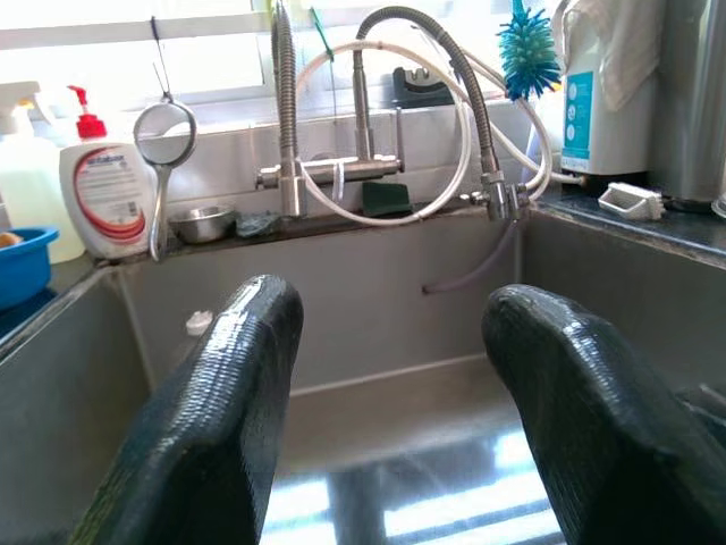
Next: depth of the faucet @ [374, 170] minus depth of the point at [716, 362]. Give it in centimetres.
Depth difference is 22cm.
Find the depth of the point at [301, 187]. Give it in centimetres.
Depth: 39cm.
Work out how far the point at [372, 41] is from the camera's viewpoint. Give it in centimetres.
The point at [372, 41] sits about 53cm away.
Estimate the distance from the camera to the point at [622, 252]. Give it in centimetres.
The point at [622, 252] sits about 44cm away.
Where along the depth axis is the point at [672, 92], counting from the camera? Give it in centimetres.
46cm from the camera.
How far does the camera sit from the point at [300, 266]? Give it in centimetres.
57cm.
